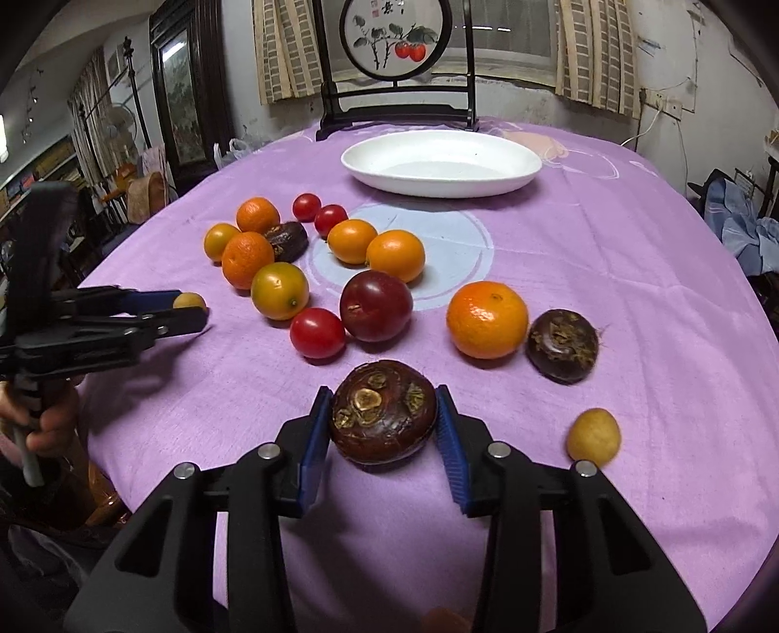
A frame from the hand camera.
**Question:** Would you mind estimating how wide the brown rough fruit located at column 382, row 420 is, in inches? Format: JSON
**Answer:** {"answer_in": 1.4}

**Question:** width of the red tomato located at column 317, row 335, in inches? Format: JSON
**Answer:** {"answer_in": 1.2}

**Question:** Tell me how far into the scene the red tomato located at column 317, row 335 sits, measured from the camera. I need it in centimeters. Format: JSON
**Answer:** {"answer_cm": 15.4}

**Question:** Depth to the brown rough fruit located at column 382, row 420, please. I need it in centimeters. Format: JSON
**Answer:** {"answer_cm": 9.4}

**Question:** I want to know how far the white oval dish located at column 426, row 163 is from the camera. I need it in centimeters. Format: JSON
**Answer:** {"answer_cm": 37.8}

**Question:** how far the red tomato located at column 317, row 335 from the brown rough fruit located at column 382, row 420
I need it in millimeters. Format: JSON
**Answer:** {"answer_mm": 74}

